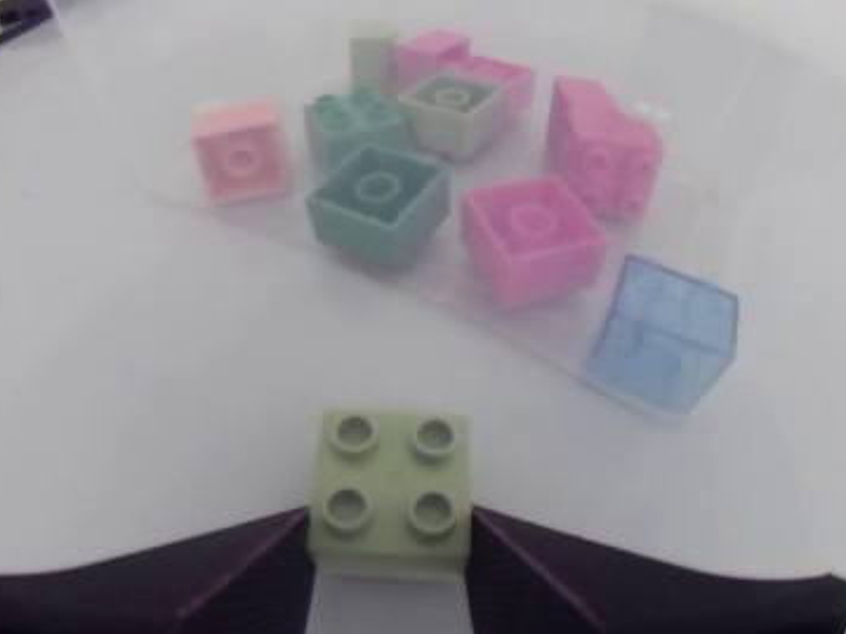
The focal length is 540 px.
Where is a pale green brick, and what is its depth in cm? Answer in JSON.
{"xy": [392, 481], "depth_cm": 10.2}
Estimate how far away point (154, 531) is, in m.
0.120
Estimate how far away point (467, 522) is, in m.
0.096
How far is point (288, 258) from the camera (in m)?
0.172
